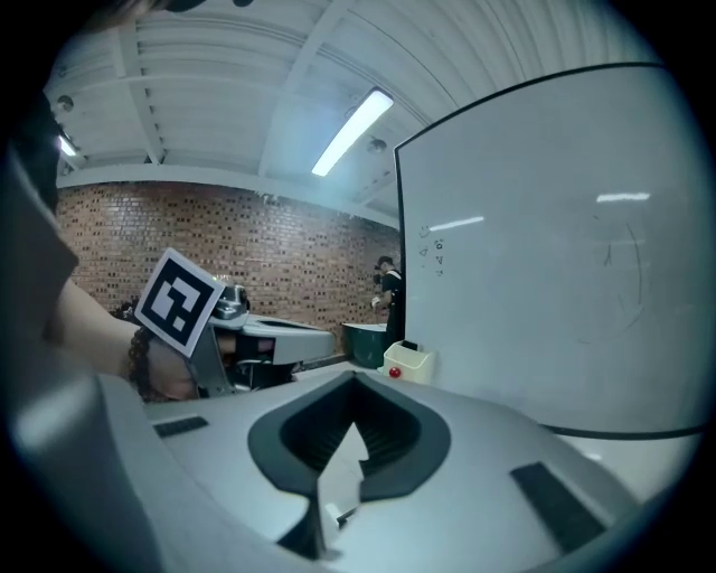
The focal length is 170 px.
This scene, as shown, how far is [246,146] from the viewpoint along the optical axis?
1.46 metres

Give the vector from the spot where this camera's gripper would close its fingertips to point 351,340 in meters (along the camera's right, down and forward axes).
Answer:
(-0.102, 0.791, 2.375)

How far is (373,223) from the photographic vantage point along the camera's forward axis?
3079 millimetres

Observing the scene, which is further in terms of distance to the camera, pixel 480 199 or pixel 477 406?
pixel 480 199

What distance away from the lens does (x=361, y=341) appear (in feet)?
7.79

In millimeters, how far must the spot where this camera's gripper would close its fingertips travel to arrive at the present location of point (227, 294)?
141

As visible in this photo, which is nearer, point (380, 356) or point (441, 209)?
point (441, 209)

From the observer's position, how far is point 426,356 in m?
0.40

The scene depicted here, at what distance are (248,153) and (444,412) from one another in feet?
8.90

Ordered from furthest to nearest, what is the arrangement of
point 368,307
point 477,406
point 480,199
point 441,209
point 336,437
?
point 368,307
point 441,209
point 480,199
point 336,437
point 477,406

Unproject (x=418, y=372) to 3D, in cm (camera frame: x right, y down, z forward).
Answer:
(15.0, 21.8, 38.3)

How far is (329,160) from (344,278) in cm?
164.8

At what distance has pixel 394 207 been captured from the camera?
3304 millimetres

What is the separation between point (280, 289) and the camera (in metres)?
2.08

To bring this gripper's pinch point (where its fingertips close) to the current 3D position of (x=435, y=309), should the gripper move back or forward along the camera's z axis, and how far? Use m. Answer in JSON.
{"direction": "forward", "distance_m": 0.344}

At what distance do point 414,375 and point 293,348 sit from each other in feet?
1.17

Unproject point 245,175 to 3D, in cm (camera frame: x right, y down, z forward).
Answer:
(-155.1, -150.4, 181.5)

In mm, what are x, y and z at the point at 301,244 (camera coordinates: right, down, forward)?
(-809, -570, 2275)

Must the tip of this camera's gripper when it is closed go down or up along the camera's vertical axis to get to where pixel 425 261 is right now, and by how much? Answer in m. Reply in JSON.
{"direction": "up", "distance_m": 0.124}

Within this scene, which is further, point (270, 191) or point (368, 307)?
point (368, 307)

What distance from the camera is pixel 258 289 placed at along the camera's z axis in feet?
6.32

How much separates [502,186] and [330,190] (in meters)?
2.75

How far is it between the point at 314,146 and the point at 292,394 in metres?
2.45

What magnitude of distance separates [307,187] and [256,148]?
3.046 ft

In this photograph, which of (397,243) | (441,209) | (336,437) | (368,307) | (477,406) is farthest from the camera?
(397,243)

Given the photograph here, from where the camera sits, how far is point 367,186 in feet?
9.02

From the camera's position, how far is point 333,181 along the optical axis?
2539 millimetres
